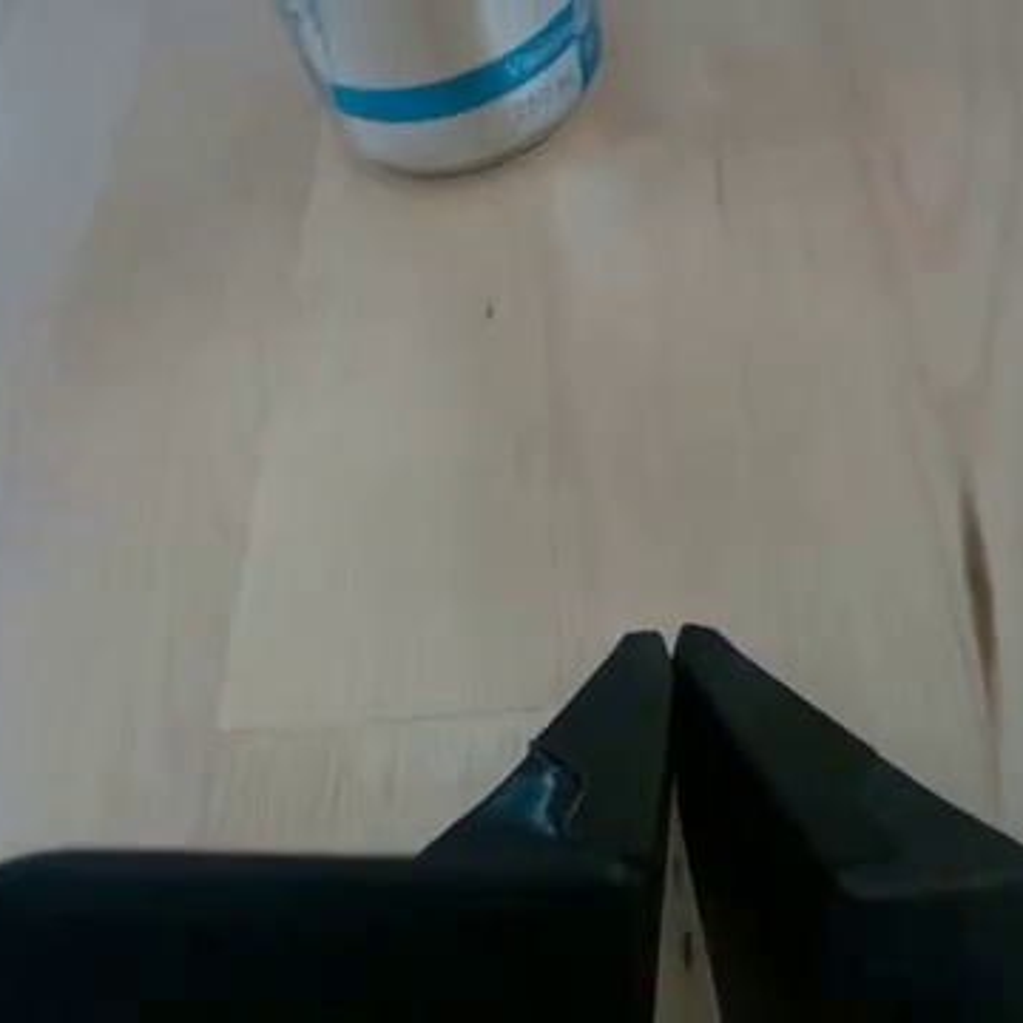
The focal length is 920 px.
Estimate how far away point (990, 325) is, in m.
0.143
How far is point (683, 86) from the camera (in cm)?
18.4
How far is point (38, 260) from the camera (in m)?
0.195
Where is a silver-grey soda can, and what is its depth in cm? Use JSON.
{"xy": [450, 75], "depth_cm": 16.5}
